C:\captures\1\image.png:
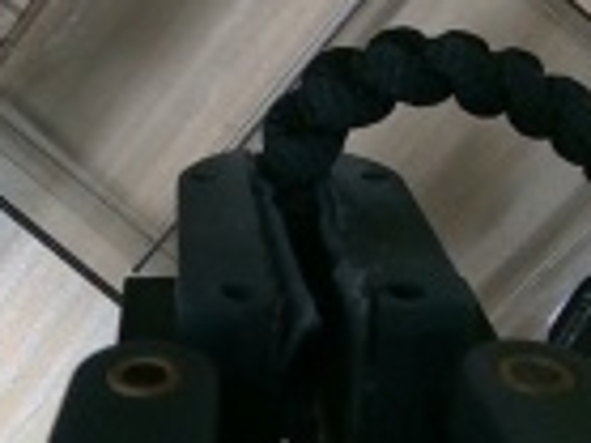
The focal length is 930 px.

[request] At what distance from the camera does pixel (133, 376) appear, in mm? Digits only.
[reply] 73
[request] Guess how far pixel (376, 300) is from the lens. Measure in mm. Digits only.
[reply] 80
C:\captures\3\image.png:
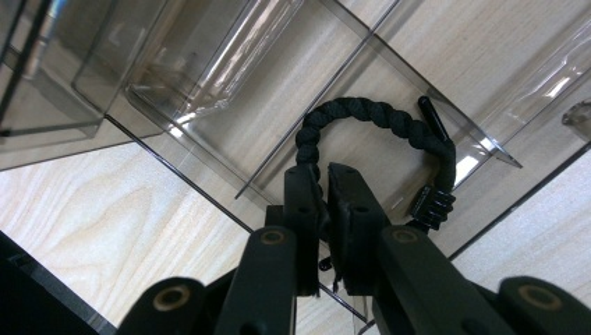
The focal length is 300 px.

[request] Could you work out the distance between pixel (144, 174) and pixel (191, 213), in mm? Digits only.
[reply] 29
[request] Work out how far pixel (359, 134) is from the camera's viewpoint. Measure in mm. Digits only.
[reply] 122
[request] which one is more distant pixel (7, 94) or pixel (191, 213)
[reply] pixel (191, 213)
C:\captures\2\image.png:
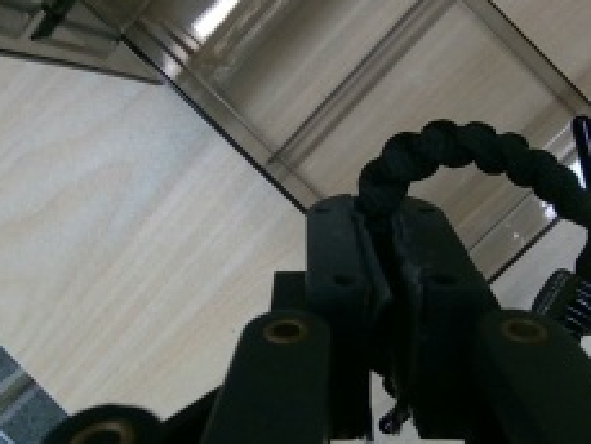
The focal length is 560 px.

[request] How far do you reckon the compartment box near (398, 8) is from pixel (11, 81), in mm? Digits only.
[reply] 131
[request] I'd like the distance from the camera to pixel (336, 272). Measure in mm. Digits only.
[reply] 83
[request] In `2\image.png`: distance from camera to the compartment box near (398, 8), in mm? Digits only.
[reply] 167
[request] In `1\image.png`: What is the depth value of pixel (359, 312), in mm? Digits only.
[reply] 80
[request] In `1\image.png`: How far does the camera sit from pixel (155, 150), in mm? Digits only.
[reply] 163
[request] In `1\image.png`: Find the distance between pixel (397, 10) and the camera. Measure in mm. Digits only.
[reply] 154
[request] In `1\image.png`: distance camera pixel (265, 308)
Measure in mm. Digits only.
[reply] 80
